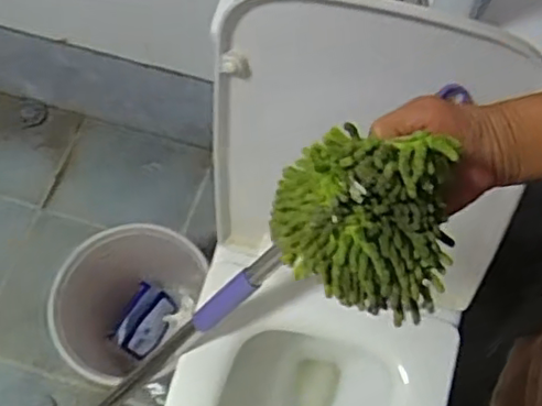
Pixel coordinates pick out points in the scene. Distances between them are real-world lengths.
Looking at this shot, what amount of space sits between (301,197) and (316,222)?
0.021 m

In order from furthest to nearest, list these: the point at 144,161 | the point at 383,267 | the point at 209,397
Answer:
the point at 144,161
the point at 209,397
the point at 383,267

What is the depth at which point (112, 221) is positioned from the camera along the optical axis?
1.497 m

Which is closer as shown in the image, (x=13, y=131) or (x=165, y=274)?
(x=165, y=274)

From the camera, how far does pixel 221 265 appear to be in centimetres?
96.1

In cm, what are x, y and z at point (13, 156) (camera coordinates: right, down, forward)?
(-55.5, -10.0, 154.2)

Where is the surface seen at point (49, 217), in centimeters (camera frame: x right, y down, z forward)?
(-45.3, 2.9, 145.7)

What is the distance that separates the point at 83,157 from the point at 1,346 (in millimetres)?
413

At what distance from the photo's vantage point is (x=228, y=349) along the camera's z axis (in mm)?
940

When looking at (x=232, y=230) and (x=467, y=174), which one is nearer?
(x=467, y=174)

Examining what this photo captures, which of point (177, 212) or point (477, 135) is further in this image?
point (177, 212)

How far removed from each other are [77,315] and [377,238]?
95.3 centimetres

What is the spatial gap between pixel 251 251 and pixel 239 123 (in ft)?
0.794

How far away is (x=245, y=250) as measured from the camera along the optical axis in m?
0.985

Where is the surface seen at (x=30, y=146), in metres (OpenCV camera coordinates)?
(-0.527, -0.124, 1.564)

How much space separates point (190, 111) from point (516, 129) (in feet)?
3.211

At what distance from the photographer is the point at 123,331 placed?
1279 millimetres

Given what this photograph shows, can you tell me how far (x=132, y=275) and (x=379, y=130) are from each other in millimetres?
962

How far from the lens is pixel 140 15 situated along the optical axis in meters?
1.193

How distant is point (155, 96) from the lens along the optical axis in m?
1.371

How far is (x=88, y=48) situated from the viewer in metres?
1.304

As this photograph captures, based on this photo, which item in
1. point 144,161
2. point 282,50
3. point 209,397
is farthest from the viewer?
point 144,161

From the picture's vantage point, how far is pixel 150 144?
4.979 feet
